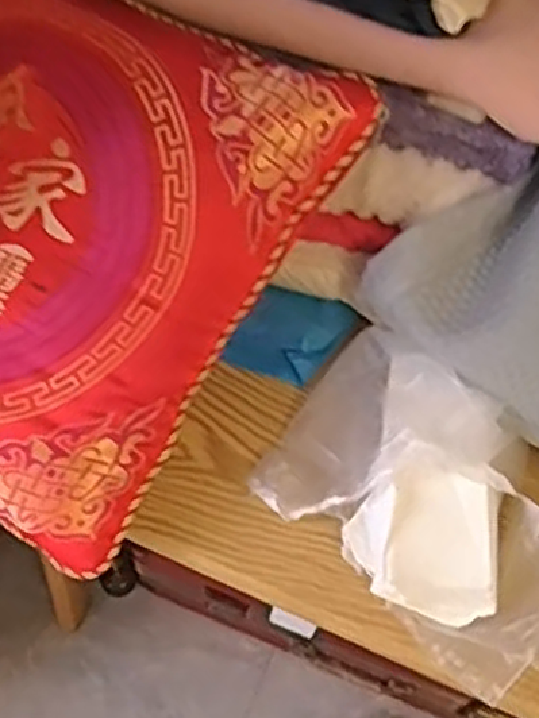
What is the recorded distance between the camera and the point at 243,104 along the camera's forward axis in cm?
58.2

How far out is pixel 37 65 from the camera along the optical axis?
608 millimetres

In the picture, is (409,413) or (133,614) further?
(133,614)

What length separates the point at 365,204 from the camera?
2.230 feet

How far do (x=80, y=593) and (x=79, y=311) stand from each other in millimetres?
822

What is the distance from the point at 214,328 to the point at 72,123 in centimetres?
16.8

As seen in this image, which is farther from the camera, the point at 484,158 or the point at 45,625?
the point at 45,625

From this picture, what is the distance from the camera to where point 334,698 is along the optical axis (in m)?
1.256

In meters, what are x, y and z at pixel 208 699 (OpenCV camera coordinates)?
(-0.087, 0.477, 1.278)

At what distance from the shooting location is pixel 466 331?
24.49 inches

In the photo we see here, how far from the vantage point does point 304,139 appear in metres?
0.587

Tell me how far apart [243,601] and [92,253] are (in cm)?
73.2

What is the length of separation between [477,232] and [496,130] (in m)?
0.077

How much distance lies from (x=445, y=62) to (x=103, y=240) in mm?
273

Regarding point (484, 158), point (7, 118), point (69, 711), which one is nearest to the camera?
point (7, 118)

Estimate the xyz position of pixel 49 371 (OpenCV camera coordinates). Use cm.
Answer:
(-15.0, 0.8, 60.7)

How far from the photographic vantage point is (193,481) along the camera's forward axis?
2.284 ft

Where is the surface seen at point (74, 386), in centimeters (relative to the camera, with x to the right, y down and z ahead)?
(-13.3, 1.8, 60.8)

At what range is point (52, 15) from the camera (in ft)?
2.018

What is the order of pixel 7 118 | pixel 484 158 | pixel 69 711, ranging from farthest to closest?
pixel 69 711 > pixel 484 158 > pixel 7 118

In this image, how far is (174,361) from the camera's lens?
2.014ft

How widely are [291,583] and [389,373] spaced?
17.3 centimetres

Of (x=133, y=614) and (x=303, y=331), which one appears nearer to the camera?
(x=303, y=331)
